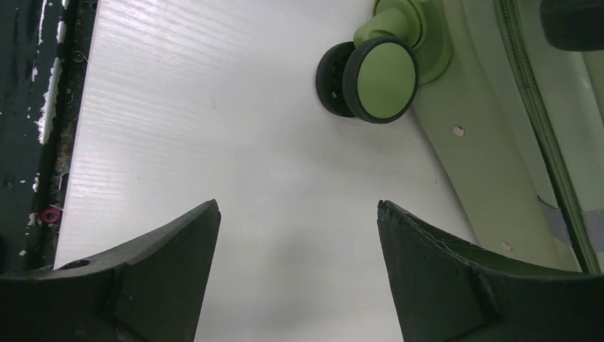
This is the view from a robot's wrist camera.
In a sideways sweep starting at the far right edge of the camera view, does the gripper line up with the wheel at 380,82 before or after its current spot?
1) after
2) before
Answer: 2
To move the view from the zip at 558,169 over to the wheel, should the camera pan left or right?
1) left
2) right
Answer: 1
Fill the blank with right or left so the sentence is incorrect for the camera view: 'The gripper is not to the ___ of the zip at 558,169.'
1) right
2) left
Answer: 2
